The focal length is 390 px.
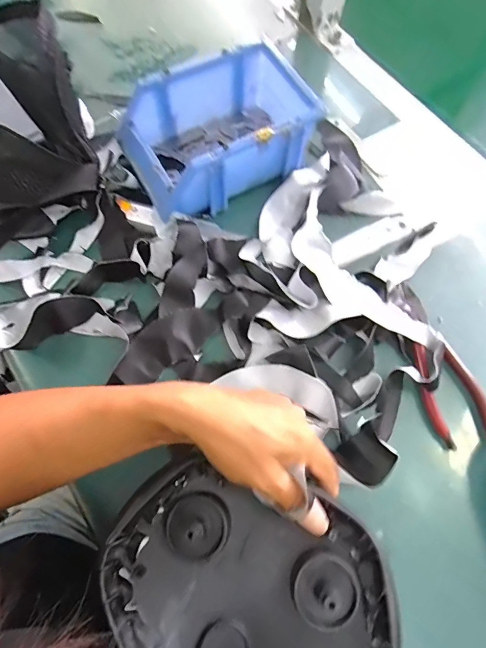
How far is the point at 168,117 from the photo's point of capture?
16.36 inches

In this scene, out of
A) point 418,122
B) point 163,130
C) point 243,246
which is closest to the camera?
point 243,246

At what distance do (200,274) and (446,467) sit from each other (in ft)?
0.883

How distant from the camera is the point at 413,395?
0.344 meters

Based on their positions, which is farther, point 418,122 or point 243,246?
point 418,122

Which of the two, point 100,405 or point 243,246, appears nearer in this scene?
point 100,405

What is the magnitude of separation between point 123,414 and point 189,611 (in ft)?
0.439

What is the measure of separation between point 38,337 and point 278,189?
10.91 inches

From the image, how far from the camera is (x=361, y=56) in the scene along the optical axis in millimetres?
501

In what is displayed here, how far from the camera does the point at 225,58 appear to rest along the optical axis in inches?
15.55

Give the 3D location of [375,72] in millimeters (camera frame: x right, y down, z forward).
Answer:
(170, -322, 498)

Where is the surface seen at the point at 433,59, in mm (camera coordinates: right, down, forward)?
(475, -658, 968)

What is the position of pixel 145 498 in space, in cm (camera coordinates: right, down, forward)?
(-6.4, 11.5, 25.6)

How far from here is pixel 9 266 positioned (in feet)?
1.175

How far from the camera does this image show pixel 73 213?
39.6cm

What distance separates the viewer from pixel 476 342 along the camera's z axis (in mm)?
366

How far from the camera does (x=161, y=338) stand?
13.61 inches

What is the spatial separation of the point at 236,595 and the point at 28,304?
0.290 metres

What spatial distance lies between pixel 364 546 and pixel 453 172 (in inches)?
15.95

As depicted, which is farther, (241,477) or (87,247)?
(87,247)

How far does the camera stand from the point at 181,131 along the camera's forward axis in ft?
1.418

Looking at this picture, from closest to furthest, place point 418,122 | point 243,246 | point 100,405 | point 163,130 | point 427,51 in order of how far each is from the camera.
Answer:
point 100,405, point 243,246, point 163,130, point 418,122, point 427,51

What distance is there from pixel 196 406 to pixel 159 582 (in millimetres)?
118
